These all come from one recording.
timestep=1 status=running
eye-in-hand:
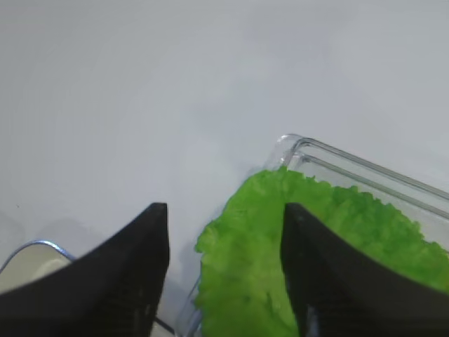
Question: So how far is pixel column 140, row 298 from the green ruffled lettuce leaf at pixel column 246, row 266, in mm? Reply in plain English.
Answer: In the real scene, pixel column 140, row 298 and the green ruffled lettuce leaf at pixel column 246, row 266 are separated by 101mm, point to point.

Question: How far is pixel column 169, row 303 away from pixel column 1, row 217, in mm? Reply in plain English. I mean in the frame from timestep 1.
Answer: Pixel column 169, row 303 and pixel column 1, row 217 are 186mm apart.

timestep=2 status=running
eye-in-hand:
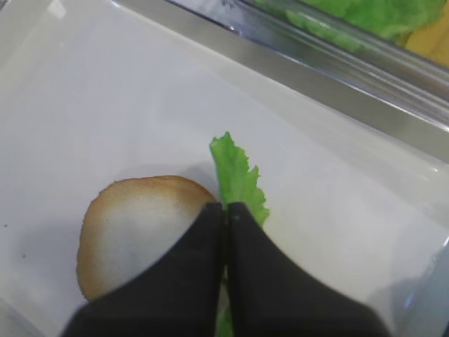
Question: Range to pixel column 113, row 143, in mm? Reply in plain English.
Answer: From where the picture was taken, pixel column 113, row 143 is about 251mm away.

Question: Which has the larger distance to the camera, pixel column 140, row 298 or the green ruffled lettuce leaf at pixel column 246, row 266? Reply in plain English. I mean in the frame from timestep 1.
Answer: Of pixel column 140, row 298 and the green ruffled lettuce leaf at pixel column 246, row 266, the one sitting further away is the green ruffled lettuce leaf at pixel column 246, row 266.

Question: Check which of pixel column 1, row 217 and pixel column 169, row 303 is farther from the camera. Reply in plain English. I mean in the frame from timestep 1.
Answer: Looking at pixel column 1, row 217 and pixel column 169, row 303, the one further back is pixel column 1, row 217.

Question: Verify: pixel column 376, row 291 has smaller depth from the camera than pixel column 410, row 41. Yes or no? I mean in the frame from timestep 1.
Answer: yes

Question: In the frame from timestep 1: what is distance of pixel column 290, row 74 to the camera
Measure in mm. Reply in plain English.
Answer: The scene depth at pixel column 290, row 74 is 312mm.

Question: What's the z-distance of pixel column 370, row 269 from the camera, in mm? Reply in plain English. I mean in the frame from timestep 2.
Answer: As far as I can tell, pixel column 370, row 269 is 206mm from the camera.

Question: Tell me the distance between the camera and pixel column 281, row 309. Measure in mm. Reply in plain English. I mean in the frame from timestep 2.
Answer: The range from the camera to pixel column 281, row 309 is 56mm.

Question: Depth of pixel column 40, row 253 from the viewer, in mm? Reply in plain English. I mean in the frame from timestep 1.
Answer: The range from the camera to pixel column 40, row 253 is 279mm.

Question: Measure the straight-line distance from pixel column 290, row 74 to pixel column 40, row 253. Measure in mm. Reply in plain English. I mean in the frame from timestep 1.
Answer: The estimated distance from pixel column 40, row 253 to pixel column 290, row 74 is 261mm.

